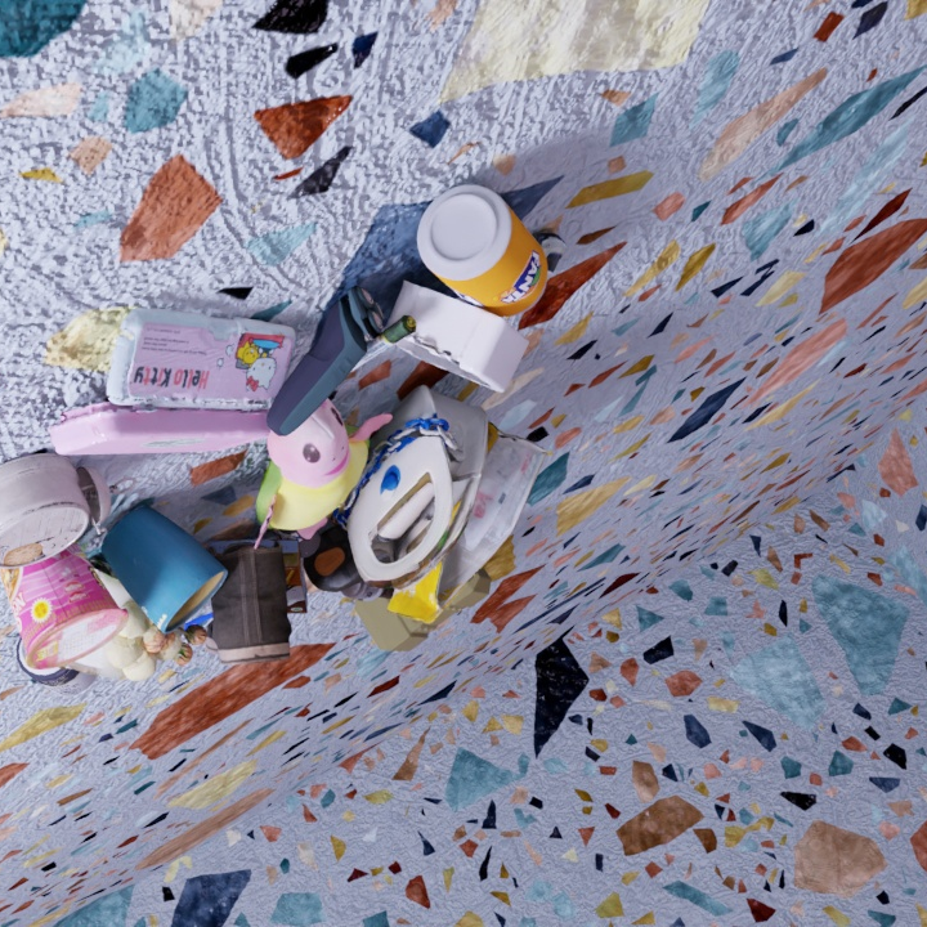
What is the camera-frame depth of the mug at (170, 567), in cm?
114.2
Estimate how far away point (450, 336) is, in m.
1.01
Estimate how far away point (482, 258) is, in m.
0.95
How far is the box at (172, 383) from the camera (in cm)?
94.4
